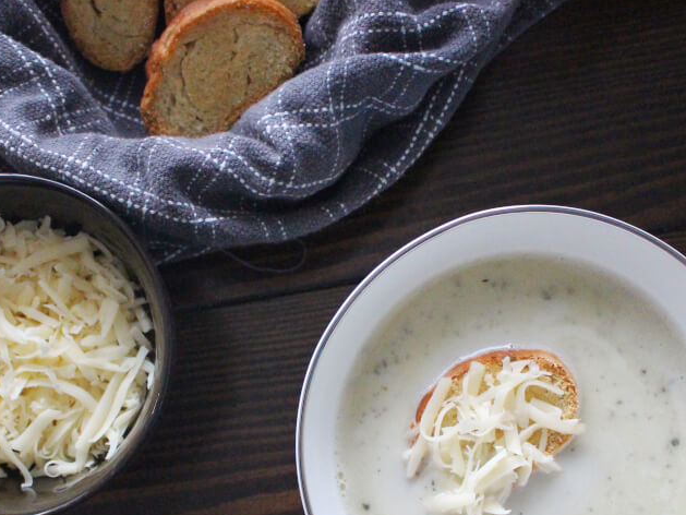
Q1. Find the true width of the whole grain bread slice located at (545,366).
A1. 5.0 cm

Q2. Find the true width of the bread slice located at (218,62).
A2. 4.5 cm

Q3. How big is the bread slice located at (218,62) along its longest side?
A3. 7.2 cm

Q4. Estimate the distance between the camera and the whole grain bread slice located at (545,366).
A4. 48.5 cm

